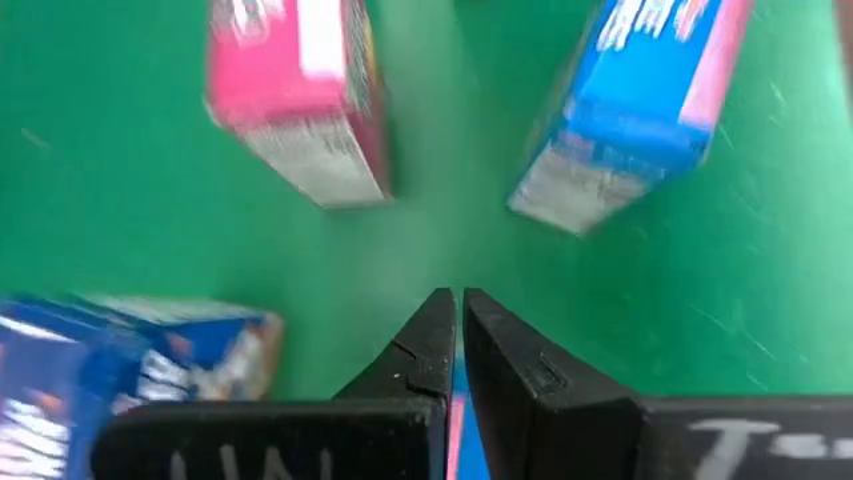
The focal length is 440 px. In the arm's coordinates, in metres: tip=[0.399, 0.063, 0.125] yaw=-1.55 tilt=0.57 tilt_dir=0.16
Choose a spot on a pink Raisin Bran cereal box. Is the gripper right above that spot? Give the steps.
Pink Raisin Bran cereal box: at (291, 75)
Spot straight below the gripper: (461, 321)
Gap right in the image ≈ -0.050 m
Gap up in the image ≈ 0.068 m
Image right, in the arm's axes = (cos(yaw), sin(yaw)) = (cos(-1.55), sin(-1.55)) = (0.021, -1.000)
Image up, in the arm's axes = (-sin(yaw), cos(yaw)) = (1.000, 0.021)
Move = gap right × image right + gap up × image up = -0.050 × (0.021, -1.000) + 0.068 × (1.000, 0.021) = (0.067, 0.051) m
Goal = tip + move = (0.399, 0.063) + (0.067, 0.051) = (0.466, 0.114) m
Distance to move = √(0.067² + 0.051²) = 0.084 m
Lined up (within 0.02 m)? 0.084 ≥ 0.02, so no
